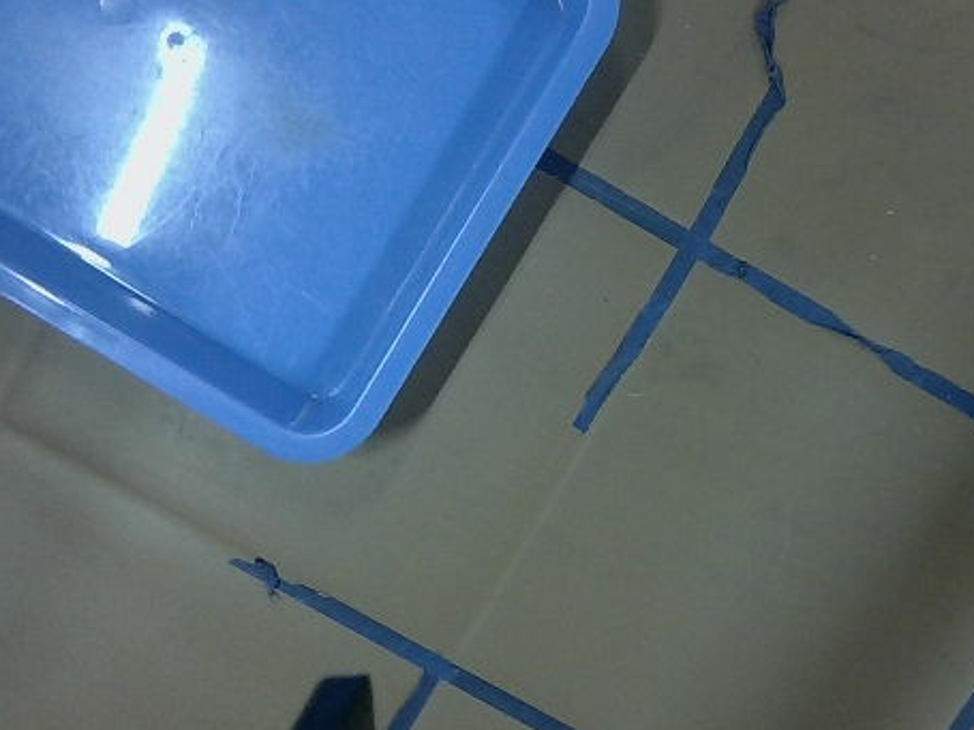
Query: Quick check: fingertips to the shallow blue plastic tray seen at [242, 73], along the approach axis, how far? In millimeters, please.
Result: Approx. 304 millimeters.
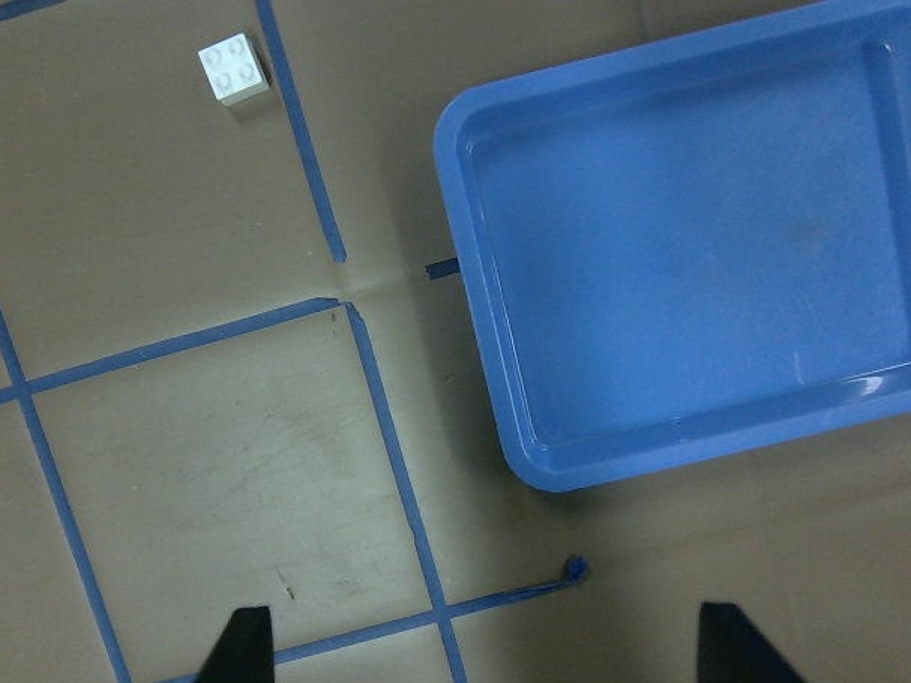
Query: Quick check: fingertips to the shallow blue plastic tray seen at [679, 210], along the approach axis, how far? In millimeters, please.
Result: Approx. 327 millimeters.
